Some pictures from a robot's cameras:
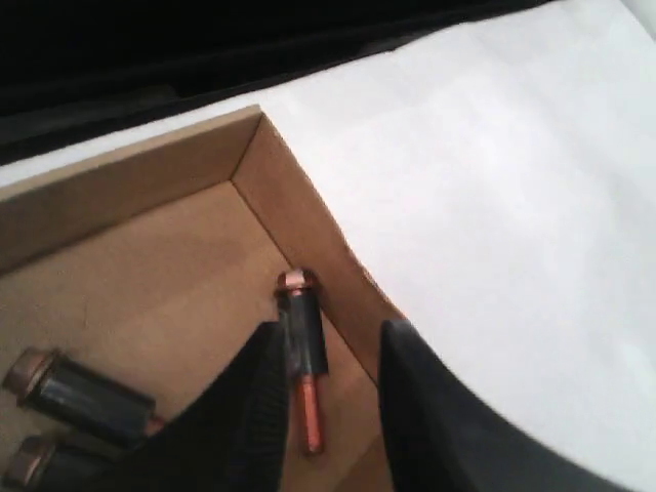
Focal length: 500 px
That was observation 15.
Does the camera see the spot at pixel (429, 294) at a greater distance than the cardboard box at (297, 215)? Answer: Yep.
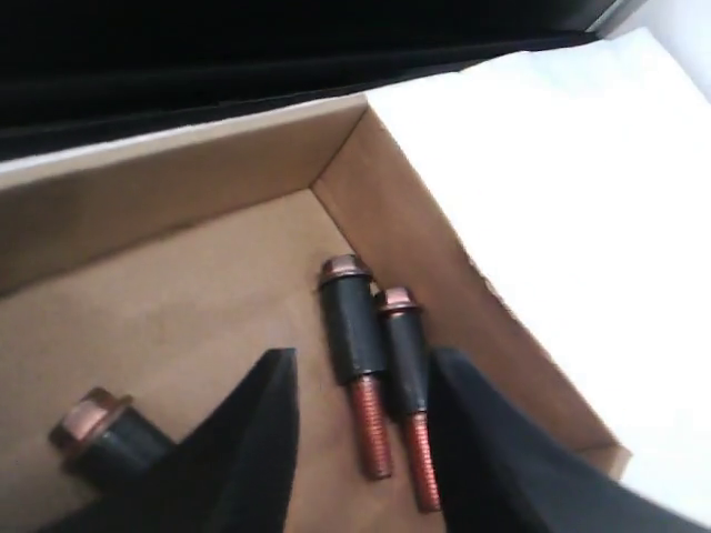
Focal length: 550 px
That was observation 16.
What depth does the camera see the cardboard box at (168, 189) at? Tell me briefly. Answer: Estimated at 15.1 cm.
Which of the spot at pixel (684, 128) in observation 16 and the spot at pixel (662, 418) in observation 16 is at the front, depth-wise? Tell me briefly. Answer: Looks like the spot at pixel (662, 418) in observation 16.
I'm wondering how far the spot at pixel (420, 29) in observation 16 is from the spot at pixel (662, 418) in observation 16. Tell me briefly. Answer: About 24.6 cm apart.
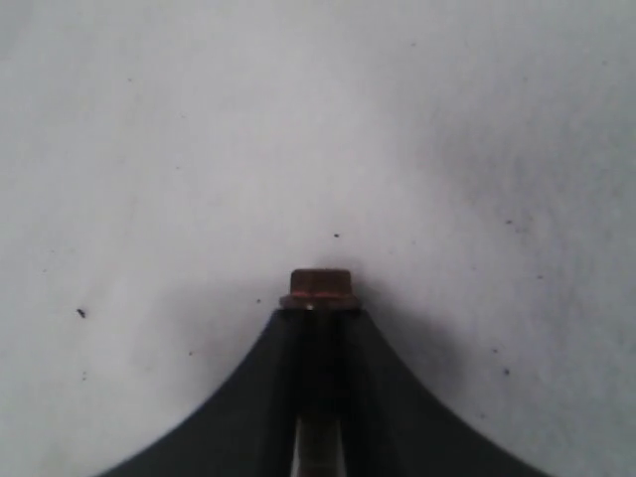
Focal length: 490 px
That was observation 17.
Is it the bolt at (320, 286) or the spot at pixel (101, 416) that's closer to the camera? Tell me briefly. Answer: The bolt at (320, 286), by the look of it.
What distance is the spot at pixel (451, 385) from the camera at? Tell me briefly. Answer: Roughly 9.7 cm from the viewpoint.
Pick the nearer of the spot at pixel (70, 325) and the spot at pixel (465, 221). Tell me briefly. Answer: The spot at pixel (465, 221) sits closer.
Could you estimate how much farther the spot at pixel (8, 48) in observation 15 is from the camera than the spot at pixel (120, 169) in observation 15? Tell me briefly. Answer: The spot at pixel (8, 48) in observation 15 is 3.8 cm farther back.
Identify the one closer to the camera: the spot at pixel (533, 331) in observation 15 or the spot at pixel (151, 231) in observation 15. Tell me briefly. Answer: I'd say the spot at pixel (151, 231) in observation 15.
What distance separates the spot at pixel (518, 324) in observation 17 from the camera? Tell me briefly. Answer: It's roughly 9.4 cm from the lens.
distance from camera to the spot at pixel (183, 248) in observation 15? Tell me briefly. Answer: About 20.8 cm from the camera.
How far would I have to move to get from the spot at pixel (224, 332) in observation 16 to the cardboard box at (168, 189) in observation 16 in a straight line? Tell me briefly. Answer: Roughly 4.8 cm in a straight line.
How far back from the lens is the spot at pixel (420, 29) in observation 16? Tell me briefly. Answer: It's about 33.2 cm away.
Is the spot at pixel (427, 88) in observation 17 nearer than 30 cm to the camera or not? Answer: Yep.
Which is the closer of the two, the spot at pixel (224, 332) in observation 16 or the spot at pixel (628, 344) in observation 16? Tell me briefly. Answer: The spot at pixel (224, 332) in observation 16 is closer to the camera.
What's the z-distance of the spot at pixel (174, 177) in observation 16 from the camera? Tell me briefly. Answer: The depth is 14.8 cm.
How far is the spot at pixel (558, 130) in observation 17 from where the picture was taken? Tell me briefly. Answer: The depth is 9.4 cm.
